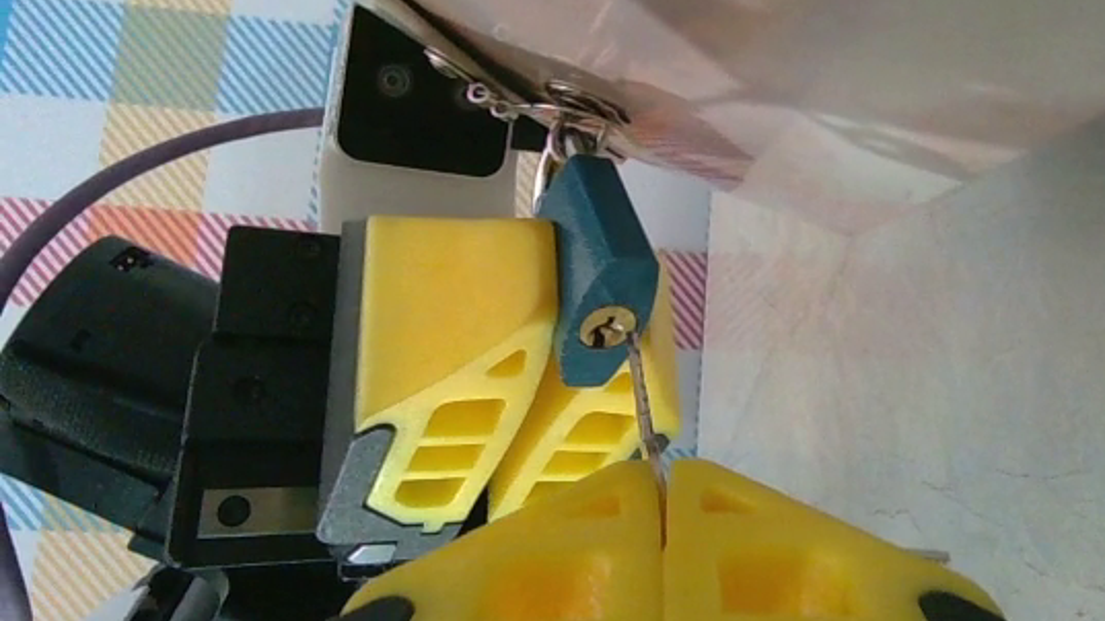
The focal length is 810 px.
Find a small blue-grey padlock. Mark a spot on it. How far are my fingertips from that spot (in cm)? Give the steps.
Where the fingertips would meet: at (661, 504), depth ≈ 9.3 cm
Small blue-grey padlock: at (606, 253), depth ≈ 10.6 cm
Forward = object depth - fingertip depth = 10.6 - 9.3 = 1.3 cm
Right of the fingertips ≈ -0.7 cm
Down from the fingertips ≈ -2.8 cm
Distance = sqrt(forward^2 + right^2 + down^2) = sqrt(1.3^2 + (-0.7)^2 + (-2.8)^2) = 3.2 cm
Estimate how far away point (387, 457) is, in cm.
12.4
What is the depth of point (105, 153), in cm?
67.4
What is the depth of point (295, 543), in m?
0.160
